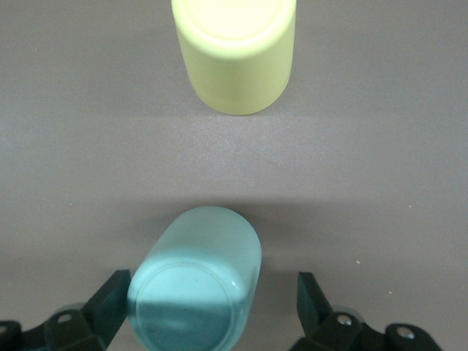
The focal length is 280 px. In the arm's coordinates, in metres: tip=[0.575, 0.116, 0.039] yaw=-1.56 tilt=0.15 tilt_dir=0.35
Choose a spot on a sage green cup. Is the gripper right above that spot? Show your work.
Sage green cup: at (194, 276)
Where the gripper would land: (217, 279)
Gap right in the picture: about -0.004 m
Gap up in the picture: about 0.017 m
Picture right, in the arm's axes = (cos(yaw), sin(yaw)) = (cos(-1.56), sin(-1.56)) = (0.011, -1.000)
Picture up, in the arm's axes = (-sin(yaw), cos(yaw)) = (1.000, 0.011)
Move = gap right * picture right + gap up * picture up = -0.004 * (0.011, -1.000) + 0.017 * (1.000, 0.011) = (0.017, 0.004) m
Goal = tip + move = (0.575, 0.116) + (0.017, 0.004) = (0.592, 0.120) m
Distance to move = sqrt(0.017^2 + 0.004^2) = 0.017 m
Lined up (within 0.02 m)? 0.017 < 0.02, so yes
